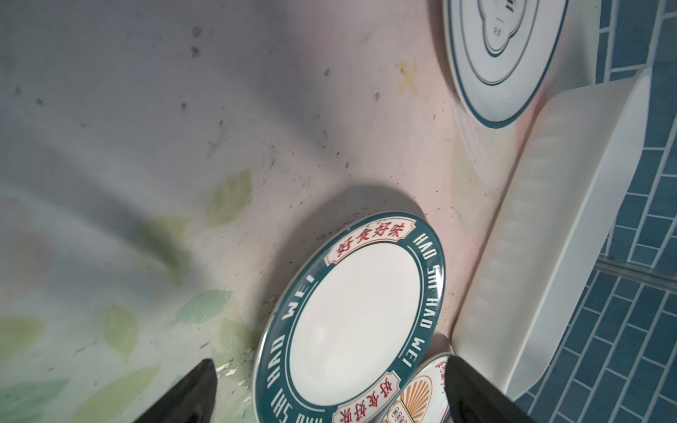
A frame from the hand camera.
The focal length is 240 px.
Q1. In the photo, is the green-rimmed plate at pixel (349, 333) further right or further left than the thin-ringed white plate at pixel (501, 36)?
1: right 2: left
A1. 2: left

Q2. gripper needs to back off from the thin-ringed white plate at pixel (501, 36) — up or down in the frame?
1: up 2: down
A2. 2: down

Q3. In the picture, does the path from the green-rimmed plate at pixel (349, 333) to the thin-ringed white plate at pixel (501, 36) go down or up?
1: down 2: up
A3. 2: up

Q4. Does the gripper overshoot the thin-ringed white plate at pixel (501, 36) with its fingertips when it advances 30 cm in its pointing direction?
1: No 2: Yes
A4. 2: Yes

